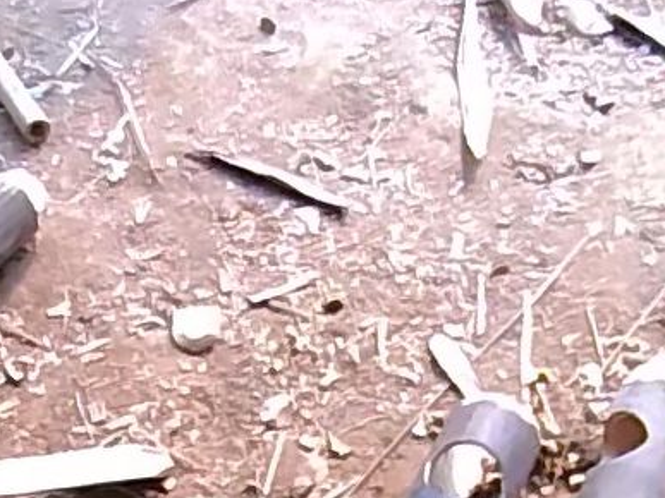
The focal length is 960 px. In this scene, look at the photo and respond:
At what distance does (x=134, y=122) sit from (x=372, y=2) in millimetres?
370

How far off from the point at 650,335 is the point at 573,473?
0.161 metres

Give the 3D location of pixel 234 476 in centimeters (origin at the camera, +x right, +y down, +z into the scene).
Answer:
(-7.6, 17.7, 72.9)

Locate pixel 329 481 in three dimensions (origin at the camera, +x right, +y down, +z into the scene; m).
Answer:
(-0.003, 0.180, 0.733)

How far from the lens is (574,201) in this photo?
38.55 inches

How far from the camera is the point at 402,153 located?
3.297 ft

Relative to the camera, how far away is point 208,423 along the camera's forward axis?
0.761 m

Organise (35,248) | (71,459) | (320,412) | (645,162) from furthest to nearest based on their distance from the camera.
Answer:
(645,162) > (35,248) > (320,412) > (71,459)

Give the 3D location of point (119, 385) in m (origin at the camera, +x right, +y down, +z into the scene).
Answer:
(-0.176, 0.113, 0.772)

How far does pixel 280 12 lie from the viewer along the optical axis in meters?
1.142

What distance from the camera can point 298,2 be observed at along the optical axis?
3.816ft

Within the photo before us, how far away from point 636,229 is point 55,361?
0.560 m

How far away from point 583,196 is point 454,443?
369 mm

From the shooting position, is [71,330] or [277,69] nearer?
[71,330]

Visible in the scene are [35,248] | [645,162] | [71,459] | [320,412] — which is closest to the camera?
[71,459]

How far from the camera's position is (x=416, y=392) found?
2.625 ft

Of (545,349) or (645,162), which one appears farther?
(645,162)

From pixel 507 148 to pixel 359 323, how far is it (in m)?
0.291

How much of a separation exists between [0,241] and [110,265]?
0.107 metres

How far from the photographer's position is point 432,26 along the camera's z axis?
46.05 inches

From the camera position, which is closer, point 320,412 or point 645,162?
point 320,412

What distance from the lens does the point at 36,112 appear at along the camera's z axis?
0.947 meters

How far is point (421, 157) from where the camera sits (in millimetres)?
1005
